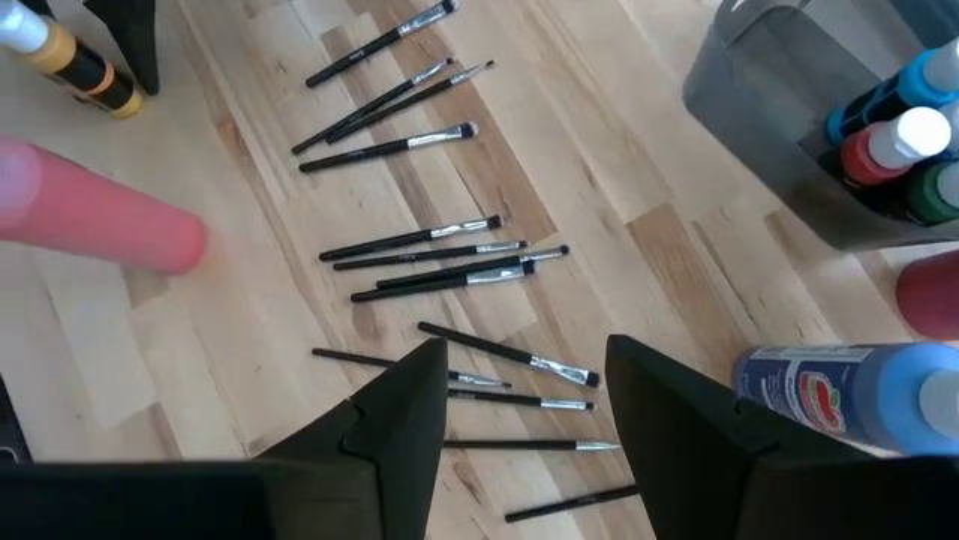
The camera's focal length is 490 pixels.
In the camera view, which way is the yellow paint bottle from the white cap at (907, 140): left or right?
Left
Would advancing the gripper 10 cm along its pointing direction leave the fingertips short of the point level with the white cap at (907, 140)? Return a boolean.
True
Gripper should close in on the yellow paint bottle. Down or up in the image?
Up
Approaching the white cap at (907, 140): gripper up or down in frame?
Up
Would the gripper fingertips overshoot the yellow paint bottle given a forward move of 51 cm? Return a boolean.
True
